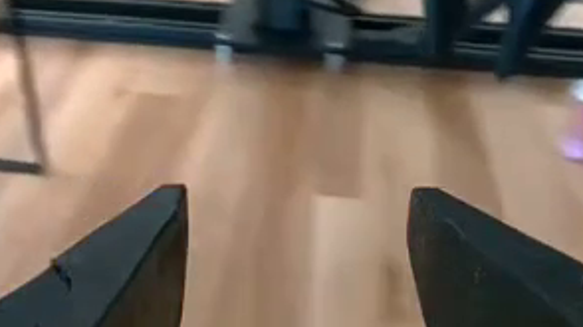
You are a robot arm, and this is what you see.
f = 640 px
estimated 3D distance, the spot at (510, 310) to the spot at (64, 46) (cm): 61.8
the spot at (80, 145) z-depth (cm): 50.1
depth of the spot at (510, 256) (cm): 8.2
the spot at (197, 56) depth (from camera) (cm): 62.3
